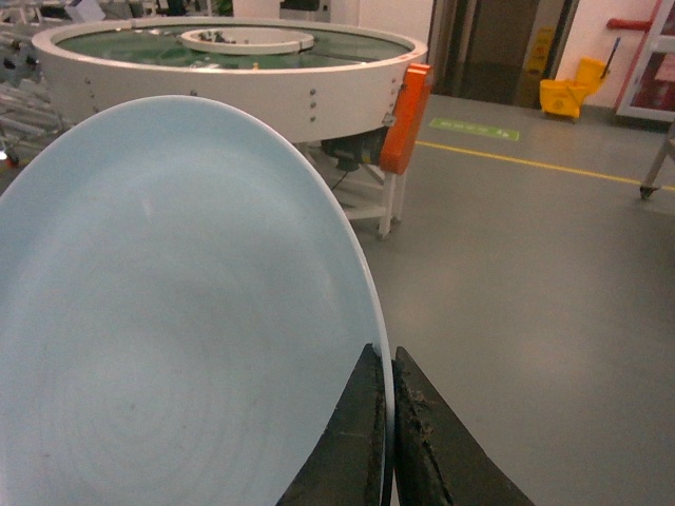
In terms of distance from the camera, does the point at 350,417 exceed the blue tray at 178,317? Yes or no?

No

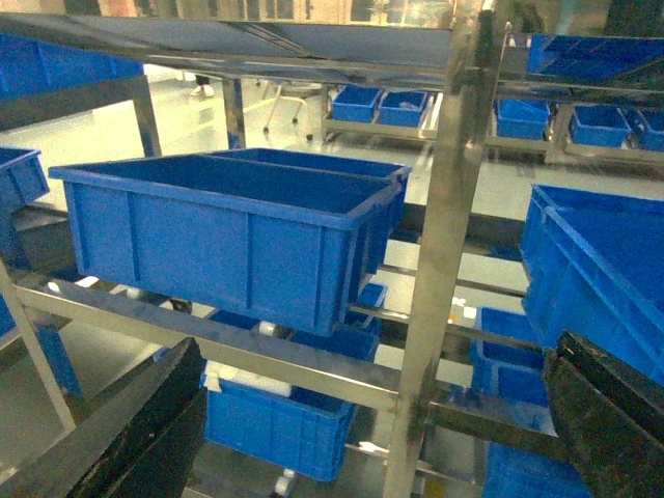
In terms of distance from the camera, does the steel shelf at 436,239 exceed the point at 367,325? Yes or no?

No

